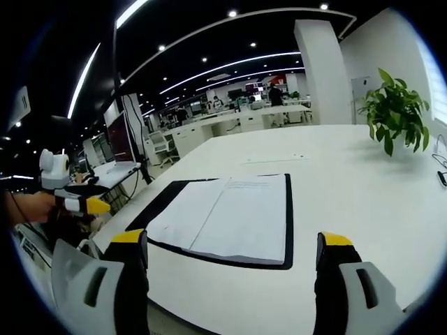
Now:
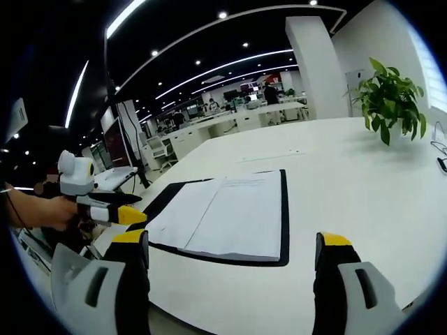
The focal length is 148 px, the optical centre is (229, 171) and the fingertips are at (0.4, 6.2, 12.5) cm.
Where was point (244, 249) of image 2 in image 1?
[249, 252]
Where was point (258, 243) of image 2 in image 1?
[262, 246]
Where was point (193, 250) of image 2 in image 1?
[198, 251]
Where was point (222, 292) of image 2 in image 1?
[226, 293]
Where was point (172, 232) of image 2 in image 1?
[176, 231]
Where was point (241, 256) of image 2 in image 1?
[246, 258]
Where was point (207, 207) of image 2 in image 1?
[212, 208]
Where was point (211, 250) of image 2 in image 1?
[216, 251]
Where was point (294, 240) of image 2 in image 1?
[298, 244]
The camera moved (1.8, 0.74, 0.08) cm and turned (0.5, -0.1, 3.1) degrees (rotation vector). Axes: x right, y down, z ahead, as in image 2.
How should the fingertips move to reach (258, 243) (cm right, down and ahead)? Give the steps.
In image 1: (262, 246)
Lens distortion: too large to triangulate
Depth by eye ≈ 23.4 cm
Right of the camera ≈ 5.1 cm
Down from the camera ≈ 12.8 cm
Offset = (right, down, depth) - fingertips = (5.1, 12.8, 23.4) - (0.4, 6.2, 12.5) = (4.7, 6.6, 10.9) cm
Is that point where the fingertips would close? no
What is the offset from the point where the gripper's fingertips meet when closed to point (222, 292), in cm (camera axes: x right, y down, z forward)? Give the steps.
In image 1: (226, 293)
Lens distortion: too large to triangulate
Depth by eye ≈ 17.3 cm
Right of the camera ≈ -1.1 cm
Down from the camera ≈ 19.0 cm
Offset = (right, down, depth) - fingertips = (-1.1, 19.0, 17.3) - (0.4, 6.2, 12.5) = (-1.5, 12.8, 4.8) cm
Is that point where the fingertips would close? no
